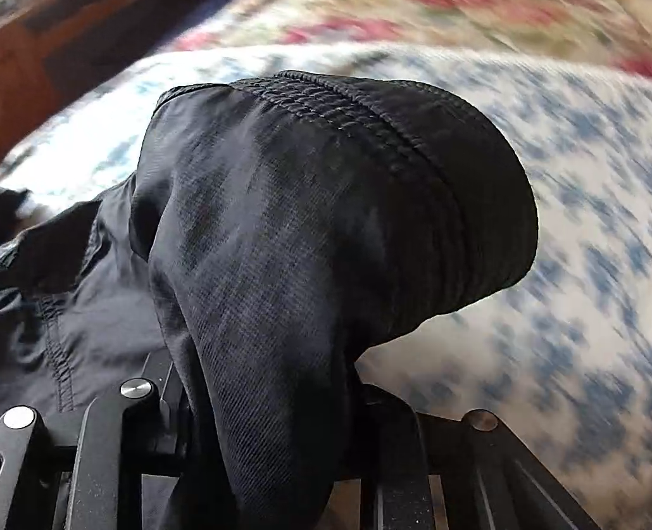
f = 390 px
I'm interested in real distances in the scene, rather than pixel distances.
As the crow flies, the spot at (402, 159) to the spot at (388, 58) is 48.3 cm.
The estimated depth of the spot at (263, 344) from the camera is 7.3 cm.
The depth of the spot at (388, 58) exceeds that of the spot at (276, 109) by 39.9 cm.
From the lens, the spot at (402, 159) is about 7.6 cm away.
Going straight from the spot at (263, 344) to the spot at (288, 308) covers 0.9 cm.
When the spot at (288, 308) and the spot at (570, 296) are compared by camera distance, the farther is the spot at (570, 296).
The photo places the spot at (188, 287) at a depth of 7.9 cm.
